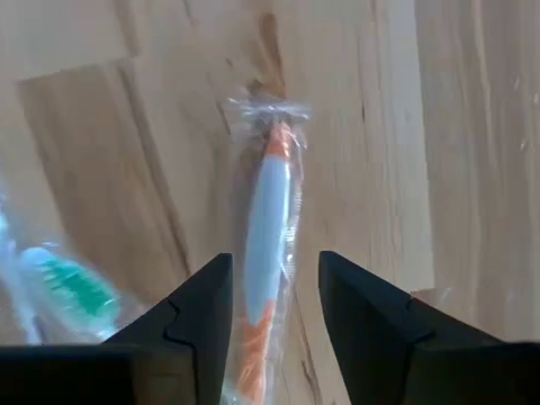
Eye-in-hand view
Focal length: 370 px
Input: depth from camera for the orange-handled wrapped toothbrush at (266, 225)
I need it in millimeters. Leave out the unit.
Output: 127
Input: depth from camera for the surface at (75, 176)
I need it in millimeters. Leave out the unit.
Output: 120
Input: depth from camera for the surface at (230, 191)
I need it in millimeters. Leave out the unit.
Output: 124
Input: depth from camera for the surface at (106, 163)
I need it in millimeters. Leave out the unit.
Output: 120
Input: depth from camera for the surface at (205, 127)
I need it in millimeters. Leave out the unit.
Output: 119
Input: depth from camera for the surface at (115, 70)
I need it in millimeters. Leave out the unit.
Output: 113
